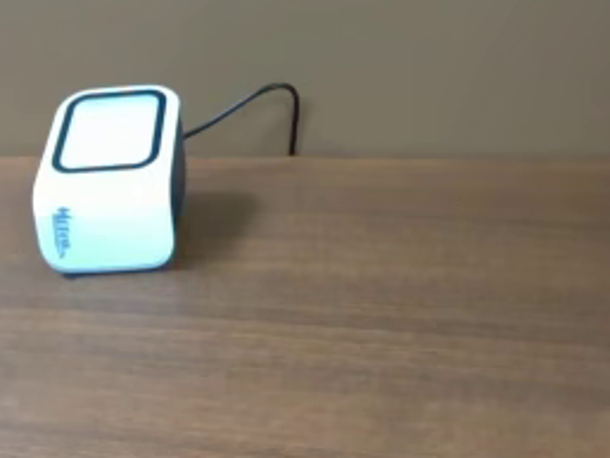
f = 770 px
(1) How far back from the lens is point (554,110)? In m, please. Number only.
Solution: 0.591
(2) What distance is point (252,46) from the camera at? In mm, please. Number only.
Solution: 604
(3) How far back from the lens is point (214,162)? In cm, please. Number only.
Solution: 64.5
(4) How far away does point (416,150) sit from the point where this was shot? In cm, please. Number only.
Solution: 62.8
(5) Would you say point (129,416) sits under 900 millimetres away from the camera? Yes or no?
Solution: yes
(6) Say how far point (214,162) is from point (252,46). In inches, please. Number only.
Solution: 4.1
